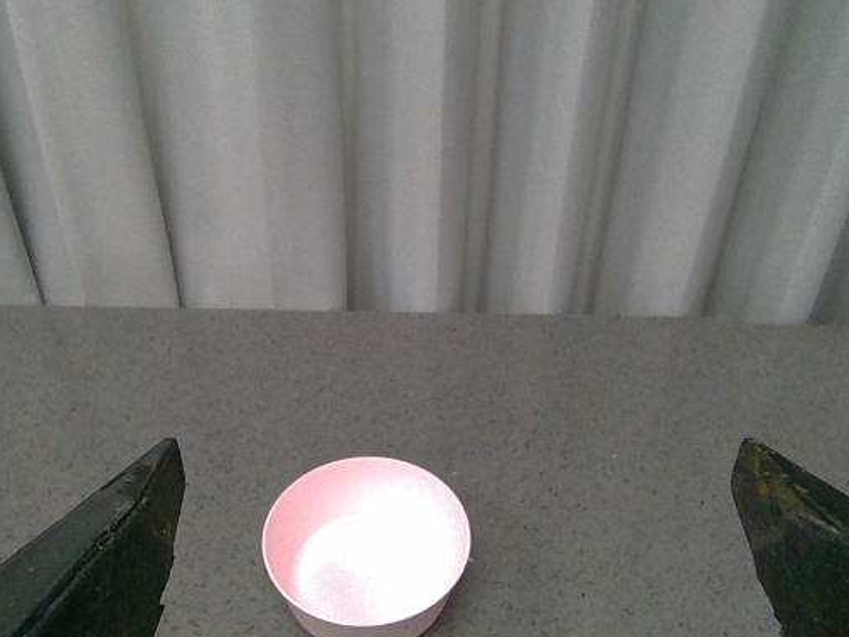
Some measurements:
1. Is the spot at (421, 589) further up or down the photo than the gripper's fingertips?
In the photo, the spot at (421, 589) appears further down.
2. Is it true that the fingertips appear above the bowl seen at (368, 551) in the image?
Yes.
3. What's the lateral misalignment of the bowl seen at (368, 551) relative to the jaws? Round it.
Looks like 2 centimeters to the left.
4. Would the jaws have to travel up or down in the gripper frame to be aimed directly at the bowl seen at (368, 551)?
You'd move down.
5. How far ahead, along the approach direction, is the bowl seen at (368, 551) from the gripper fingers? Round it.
Something like 22 centimeters.
